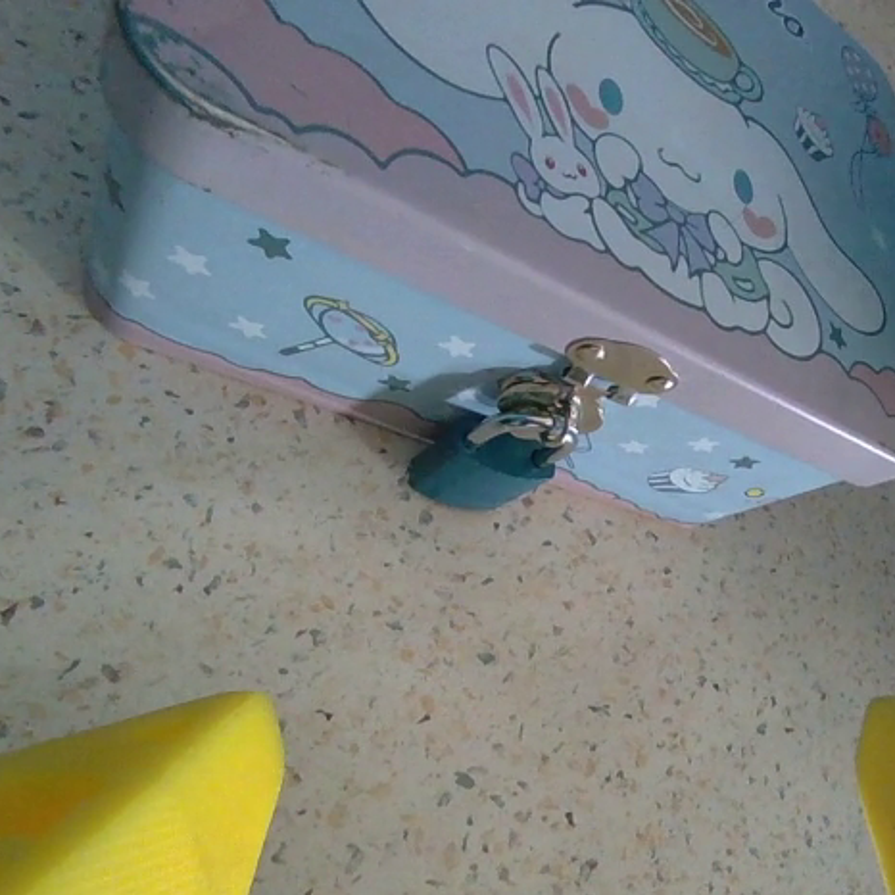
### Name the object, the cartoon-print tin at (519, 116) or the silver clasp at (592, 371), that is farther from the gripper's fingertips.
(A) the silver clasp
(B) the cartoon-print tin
(B) the cartoon-print tin

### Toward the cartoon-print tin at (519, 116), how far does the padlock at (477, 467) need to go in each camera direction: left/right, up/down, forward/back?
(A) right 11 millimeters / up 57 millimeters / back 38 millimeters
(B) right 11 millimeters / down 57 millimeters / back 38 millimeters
(A) right 11 millimeters / up 57 millimeters / back 38 millimeters

